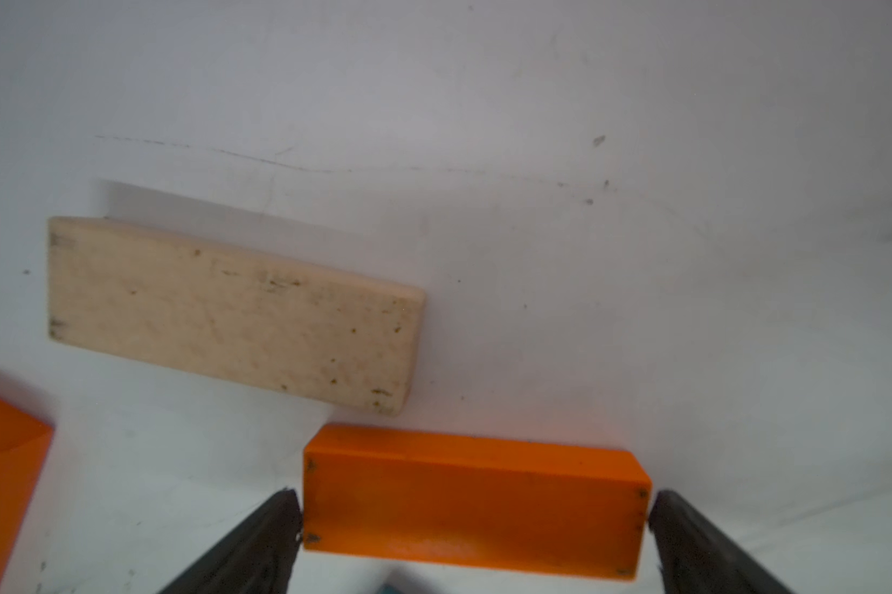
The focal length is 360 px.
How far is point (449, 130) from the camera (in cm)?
9.0
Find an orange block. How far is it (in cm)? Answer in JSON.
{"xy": [406, 494], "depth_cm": 9.3}
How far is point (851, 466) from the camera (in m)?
0.10
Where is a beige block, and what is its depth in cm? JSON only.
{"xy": [158, 297], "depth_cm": 8.6}
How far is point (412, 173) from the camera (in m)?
0.09
